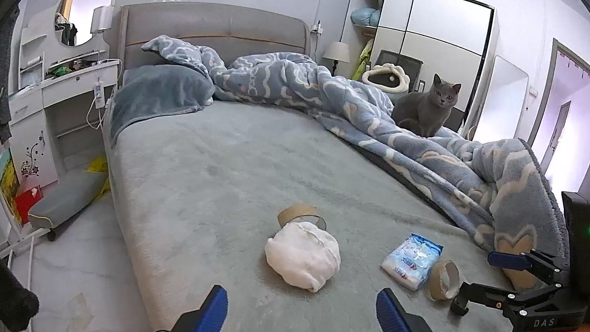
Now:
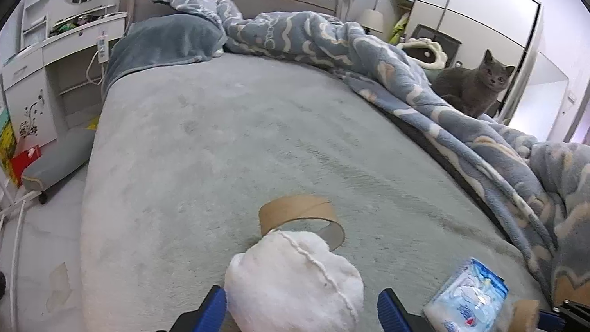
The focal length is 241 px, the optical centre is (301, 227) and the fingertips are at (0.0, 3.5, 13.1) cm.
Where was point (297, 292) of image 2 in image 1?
[305, 247]
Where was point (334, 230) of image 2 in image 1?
[320, 222]
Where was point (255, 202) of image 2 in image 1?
[272, 214]
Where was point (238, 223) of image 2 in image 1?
[265, 226]
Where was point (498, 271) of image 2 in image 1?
[440, 243]
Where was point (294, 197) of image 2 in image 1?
[295, 206]
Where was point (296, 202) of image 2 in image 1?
[297, 208]
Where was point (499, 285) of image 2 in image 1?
[434, 247]
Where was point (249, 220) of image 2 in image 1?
[271, 223]
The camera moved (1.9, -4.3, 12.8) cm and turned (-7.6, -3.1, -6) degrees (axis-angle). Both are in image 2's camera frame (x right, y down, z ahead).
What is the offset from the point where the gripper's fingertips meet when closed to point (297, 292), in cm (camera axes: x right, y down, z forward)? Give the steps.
Match in image 1: (305, 247)
Lens distortion: small
Corrected for the turn = (305, 247) rotated by (7.6, 3.1, 6) degrees = (318, 216)
Parallax in y = 216 − 292 = -76 px
Pixels from centre = 216 − 227 = -11 px
Depth = (focal length × move down − pixels from centre × move ahead) ÷ parallax = (241 × (-4.3) − (-11) × 12.8) ÷ (-76) = (-1036.3 − (-140.8)) ÷ (-76) = -895.5 ÷ (-76) = 11.8 cm
Right of the camera = (x − centre x) × depth ÷ focal length = (297 − 301) × 11.8 ÷ 241 = -0.2 cm
Down from the camera = (y − centre y) × depth ÷ focal length = (292 − 227) × 11.8 ÷ 241 = 3.2 cm
From the fingertips = (right, down, depth) − fingertips = (-0.2, 3.2, 11.8) − (0.0, 3.5, 13.1) = (-0.2, -0.3, -1.3) cm
If I closed now, would that point be between the fingertips? yes
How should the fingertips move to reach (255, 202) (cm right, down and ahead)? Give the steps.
Match in image 1: (272, 214)
Lens distortion: small
Corrected for the turn = (272, 214) rotated by (7.6, 3.1, 6) degrees = (288, 179)
Parallax in x = 288 − 255 = 33 px
Pixels from centre = 288 − 301 = -13 px
Depth = (focal length × move right − pixels from centre × move ahead) ÷ parallax = (241 × 1.9 − (-13) × 12.8) ÷ 33 = (457.9 − (-166.4)) ÷ 33 = 624.3 ÷ 33 = 18.9 cm
Right of the camera = (x − centre x) × depth ÷ focal length = (255 − 301) × 18.9 ÷ 241 = -3.6 cm
Down from the camera = (y − centre y) × depth ÷ focal length = (202 − 227) × 18.9 ÷ 241 = -2.0 cm
From the fingertips = (right, down, depth) − fingertips = (-3.6, -2.0, 18.9) − (0.0, 3.5, 13.1) = (-3.6, -5.5, 5.8) cm
If I closed now, would that point be between the fingertips? no
